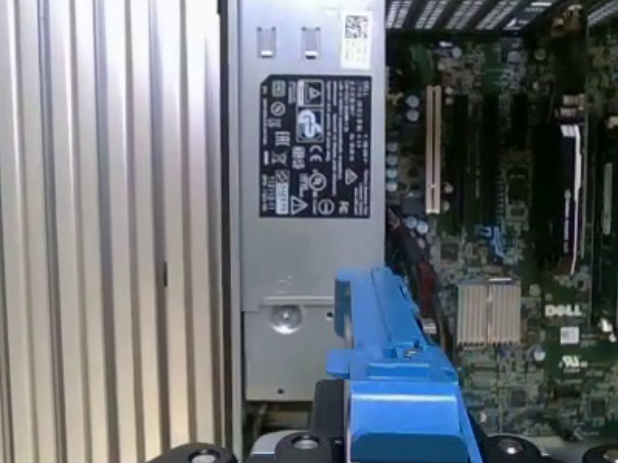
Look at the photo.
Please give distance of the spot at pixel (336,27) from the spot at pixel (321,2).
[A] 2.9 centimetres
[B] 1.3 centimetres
B
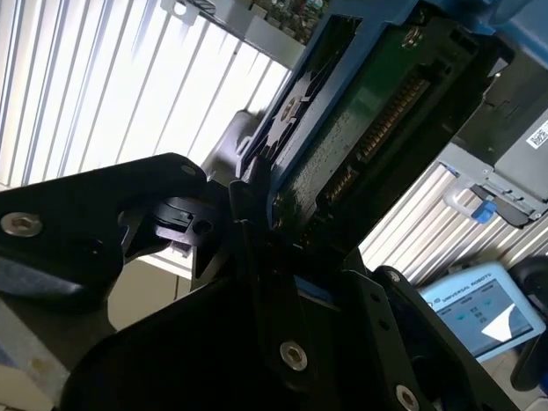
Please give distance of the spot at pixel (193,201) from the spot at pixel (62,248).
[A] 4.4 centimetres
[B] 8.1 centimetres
A
